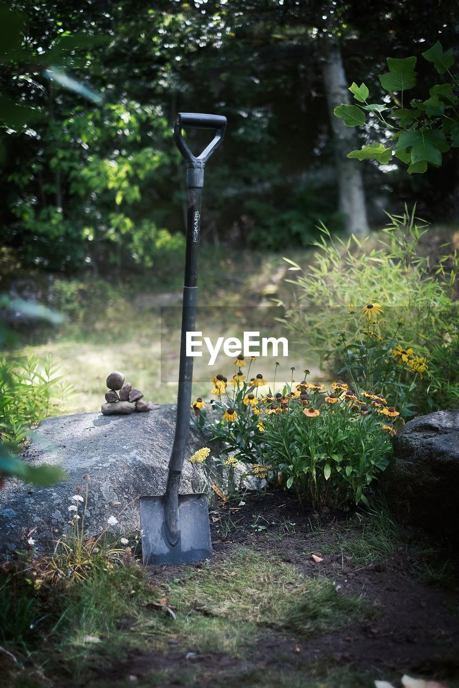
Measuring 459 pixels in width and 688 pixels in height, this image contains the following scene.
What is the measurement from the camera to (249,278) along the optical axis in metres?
8.57

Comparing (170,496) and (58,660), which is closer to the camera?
(58,660)

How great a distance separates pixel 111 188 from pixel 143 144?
1008 millimetres

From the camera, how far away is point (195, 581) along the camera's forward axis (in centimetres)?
235

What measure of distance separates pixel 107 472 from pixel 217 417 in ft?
3.11

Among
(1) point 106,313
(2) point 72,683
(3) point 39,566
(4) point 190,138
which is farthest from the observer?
(4) point 190,138

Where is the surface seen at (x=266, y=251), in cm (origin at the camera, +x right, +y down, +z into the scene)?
(58, -146, 916)

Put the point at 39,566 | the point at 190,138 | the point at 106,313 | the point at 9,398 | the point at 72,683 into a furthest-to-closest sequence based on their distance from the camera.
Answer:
the point at 190,138
the point at 106,313
the point at 9,398
the point at 39,566
the point at 72,683

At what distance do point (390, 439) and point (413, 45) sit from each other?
11.9ft

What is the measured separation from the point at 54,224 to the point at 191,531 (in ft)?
18.9

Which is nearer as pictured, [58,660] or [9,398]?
[58,660]

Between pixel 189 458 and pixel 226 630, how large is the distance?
1.12m

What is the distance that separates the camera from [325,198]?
9312mm

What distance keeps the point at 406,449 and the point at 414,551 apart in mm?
434

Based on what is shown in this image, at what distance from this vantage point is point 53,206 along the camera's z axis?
7.86 metres

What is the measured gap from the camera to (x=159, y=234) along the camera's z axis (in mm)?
8047

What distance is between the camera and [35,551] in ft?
7.74

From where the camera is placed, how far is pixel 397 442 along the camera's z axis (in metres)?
2.72

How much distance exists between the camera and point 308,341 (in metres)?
4.32

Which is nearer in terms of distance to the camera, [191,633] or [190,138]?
[191,633]

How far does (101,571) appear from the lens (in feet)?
7.45

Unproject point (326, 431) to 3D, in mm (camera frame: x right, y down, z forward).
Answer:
(455, 408, 2721)

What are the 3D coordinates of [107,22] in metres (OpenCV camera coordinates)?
(-1.18, -3.10, 5.61)
